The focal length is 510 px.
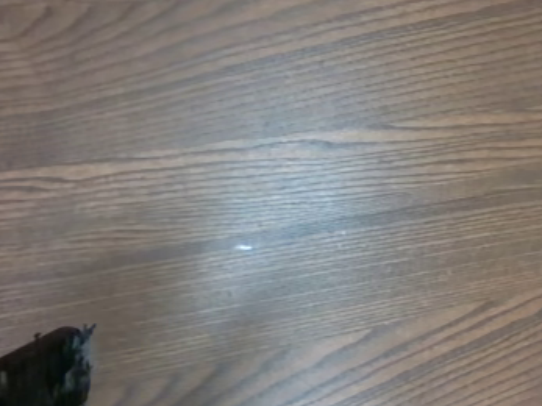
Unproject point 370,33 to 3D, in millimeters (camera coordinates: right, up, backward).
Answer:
(87, 148, -431)

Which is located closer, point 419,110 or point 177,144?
point 177,144

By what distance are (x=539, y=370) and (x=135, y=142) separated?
38.4 cm

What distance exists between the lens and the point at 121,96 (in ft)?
1.312

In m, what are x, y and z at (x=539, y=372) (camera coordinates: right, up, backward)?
(0.232, -0.147, -0.416)

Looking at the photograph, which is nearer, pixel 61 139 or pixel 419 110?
pixel 61 139

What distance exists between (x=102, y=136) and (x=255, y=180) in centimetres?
11.7

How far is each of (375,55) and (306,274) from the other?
0.643 feet

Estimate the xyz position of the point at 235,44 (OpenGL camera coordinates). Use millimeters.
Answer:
(-28, 129, -415)

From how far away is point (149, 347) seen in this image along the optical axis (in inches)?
15.11

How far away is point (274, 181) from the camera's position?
40.7 cm

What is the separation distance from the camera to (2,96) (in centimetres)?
39.0

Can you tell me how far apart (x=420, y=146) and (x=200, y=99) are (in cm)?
18.7

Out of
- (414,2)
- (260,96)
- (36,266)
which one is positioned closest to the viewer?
(36,266)

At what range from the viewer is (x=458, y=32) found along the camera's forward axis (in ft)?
1.449

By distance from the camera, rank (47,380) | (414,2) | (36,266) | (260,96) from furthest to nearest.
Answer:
(414,2), (260,96), (36,266), (47,380)

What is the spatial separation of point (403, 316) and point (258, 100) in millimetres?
211

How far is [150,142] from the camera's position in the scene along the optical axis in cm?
39.9

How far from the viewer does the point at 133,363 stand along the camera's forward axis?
0.382 m

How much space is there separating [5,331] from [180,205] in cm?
14.2

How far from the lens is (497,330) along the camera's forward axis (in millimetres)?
415

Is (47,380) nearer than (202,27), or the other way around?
(47,380)

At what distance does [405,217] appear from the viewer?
1.366 ft
